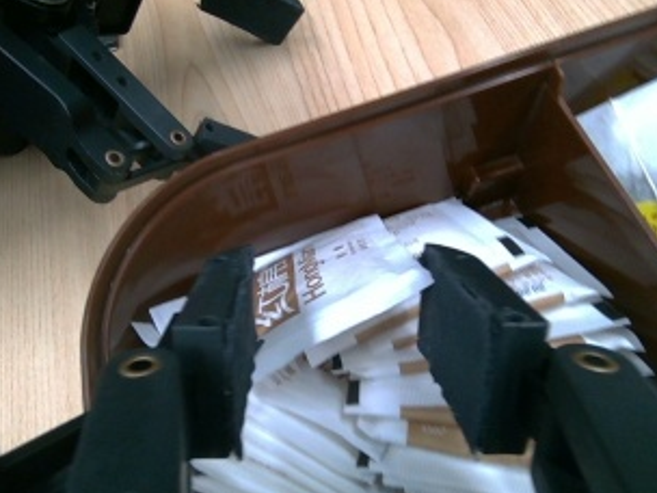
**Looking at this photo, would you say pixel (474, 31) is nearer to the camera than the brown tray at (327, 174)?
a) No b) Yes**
a

